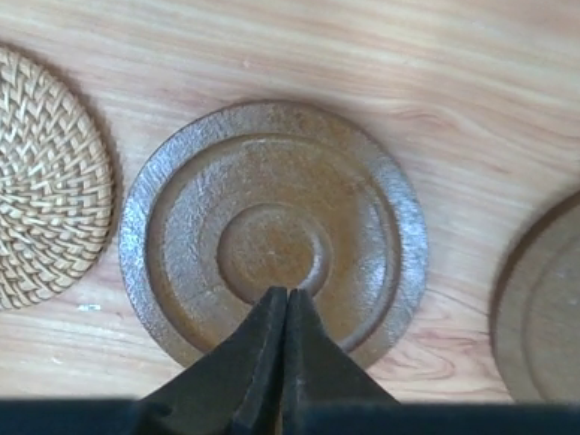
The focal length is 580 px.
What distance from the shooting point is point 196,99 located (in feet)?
0.675

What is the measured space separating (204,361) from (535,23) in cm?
16.2

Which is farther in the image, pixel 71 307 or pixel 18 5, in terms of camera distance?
pixel 71 307

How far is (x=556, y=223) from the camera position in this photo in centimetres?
19.7

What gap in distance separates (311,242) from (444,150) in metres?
0.057

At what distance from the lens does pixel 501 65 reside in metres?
0.195

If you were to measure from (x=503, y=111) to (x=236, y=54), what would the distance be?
94mm

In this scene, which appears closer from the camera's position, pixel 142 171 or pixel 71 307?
pixel 142 171

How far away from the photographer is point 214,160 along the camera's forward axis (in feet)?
0.657

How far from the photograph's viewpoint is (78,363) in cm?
23.5

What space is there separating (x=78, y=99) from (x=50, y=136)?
0.016 metres

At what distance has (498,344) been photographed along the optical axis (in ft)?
0.689

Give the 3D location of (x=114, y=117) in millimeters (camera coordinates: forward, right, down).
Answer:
(209, -62, -35)

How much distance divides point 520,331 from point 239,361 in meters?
0.148

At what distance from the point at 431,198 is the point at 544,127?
46mm

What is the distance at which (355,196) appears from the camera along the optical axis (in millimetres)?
199

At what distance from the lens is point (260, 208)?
0.672 ft

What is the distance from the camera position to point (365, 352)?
21.3 centimetres

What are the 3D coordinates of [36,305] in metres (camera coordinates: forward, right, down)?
(0.230, -0.099, 0.035)

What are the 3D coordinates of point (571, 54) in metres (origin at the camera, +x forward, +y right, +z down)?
(0.192, 0.095, -0.055)
